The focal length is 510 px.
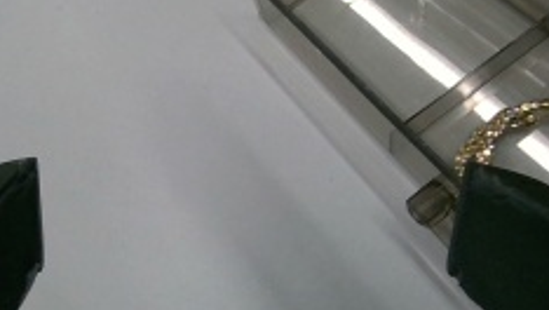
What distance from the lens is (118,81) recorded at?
20.8 cm

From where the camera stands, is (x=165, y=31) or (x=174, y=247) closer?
(x=174, y=247)

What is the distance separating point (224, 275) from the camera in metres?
0.172

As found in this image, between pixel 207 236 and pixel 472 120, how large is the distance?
9.6 centimetres

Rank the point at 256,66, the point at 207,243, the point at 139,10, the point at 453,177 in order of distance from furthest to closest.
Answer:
the point at 139,10
the point at 256,66
the point at 207,243
the point at 453,177

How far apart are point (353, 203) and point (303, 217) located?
1.7 centimetres

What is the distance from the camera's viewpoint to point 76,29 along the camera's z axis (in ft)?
0.731

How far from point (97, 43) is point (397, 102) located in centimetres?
12.9

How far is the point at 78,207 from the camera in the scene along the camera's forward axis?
0.623ft

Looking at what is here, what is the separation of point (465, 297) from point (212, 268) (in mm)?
78

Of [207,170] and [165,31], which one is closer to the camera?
[207,170]

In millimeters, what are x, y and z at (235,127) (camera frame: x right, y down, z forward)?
(-15, -10, 191)

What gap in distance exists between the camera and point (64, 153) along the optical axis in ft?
0.656

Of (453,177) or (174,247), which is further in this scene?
(174,247)

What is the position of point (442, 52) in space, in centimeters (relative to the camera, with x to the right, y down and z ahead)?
(5.7, -3.6, 18.8)

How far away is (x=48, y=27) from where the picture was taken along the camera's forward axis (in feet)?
0.743

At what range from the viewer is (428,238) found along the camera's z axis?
0.546ft

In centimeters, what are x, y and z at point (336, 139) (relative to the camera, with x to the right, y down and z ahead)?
(2.1, -0.5, 18.3)

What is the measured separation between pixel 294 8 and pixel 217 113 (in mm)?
53

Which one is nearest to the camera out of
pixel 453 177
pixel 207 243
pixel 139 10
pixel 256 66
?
pixel 453 177

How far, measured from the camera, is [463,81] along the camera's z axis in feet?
0.570

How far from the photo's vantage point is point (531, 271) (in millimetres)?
82
